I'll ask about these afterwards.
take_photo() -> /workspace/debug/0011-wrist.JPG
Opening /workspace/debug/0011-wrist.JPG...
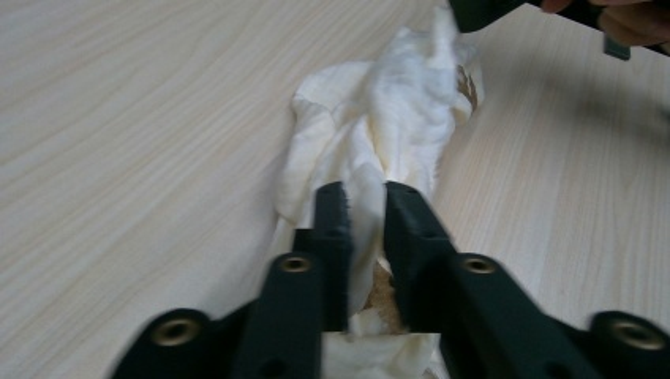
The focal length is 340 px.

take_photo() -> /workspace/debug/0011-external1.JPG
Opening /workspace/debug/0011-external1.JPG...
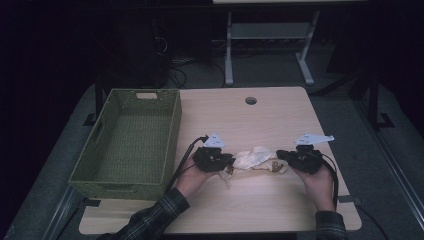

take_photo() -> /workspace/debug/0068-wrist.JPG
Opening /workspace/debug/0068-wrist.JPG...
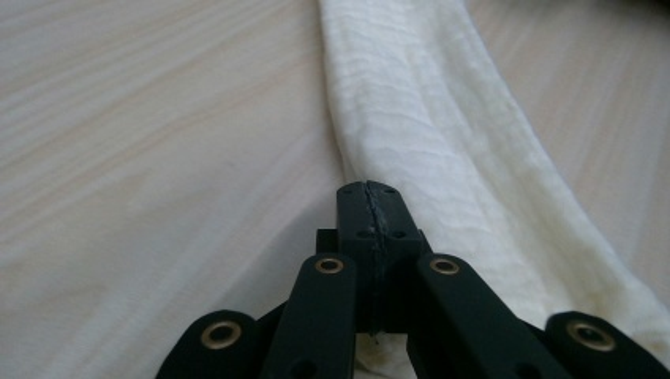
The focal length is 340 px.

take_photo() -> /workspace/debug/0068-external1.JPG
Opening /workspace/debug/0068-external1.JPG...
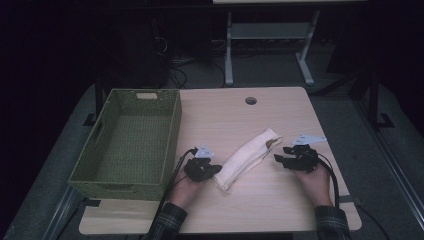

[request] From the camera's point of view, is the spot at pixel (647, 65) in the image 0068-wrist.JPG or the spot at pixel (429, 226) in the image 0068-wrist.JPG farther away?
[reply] the spot at pixel (647, 65) in the image 0068-wrist.JPG
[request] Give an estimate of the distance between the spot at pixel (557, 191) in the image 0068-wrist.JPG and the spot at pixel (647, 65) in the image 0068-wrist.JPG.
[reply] 5.7 inches
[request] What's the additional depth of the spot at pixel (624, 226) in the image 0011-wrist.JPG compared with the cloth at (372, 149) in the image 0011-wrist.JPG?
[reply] 2.3 inches
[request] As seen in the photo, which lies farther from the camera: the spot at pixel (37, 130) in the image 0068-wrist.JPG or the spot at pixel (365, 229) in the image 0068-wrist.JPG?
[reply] the spot at pixel (37, 130) in the image 0068-wrist.JPG
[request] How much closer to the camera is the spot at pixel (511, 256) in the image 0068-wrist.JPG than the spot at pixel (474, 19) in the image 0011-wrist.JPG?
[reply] 2.9 inches
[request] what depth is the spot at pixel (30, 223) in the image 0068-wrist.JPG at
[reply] 4.0 inches
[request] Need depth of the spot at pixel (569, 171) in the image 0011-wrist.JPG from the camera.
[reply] 8.7 inches
